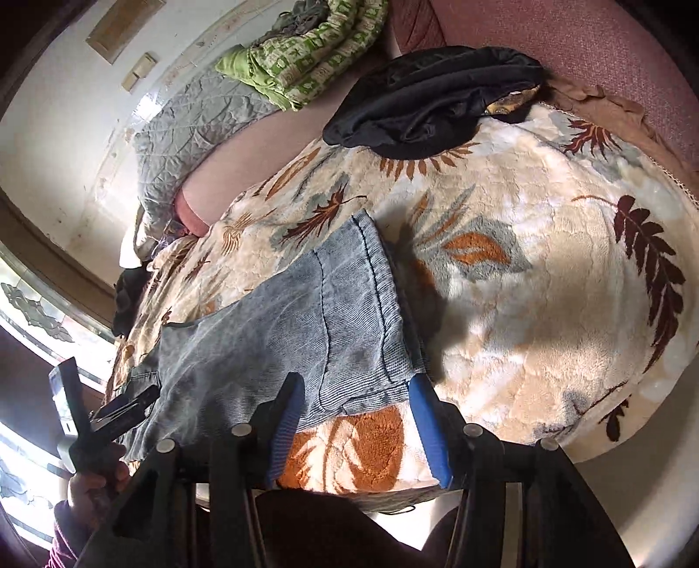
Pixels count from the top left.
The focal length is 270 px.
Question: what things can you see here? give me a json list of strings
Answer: ["grey denim garment", "leaf-patterned blanket", "black garment", "green and white patterned cloth", "grey quilted item", "gripper"]

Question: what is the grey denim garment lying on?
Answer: the leaf-patterned blanket

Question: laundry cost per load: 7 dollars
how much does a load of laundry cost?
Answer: 7 dollars

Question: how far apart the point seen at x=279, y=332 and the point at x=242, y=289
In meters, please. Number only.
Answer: 0.157

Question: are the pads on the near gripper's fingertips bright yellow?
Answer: no, they're blue

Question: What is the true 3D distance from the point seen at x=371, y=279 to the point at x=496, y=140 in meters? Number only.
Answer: 0.234

